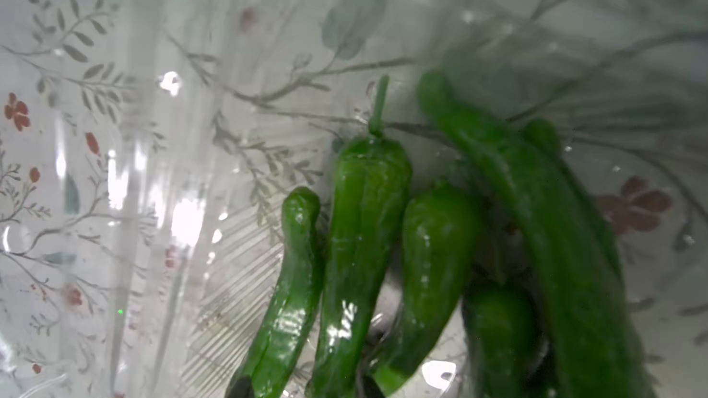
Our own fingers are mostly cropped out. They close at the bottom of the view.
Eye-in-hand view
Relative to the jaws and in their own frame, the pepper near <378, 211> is 1.9 cm to the right, 4.6 cm up and 2.0 cm forward.
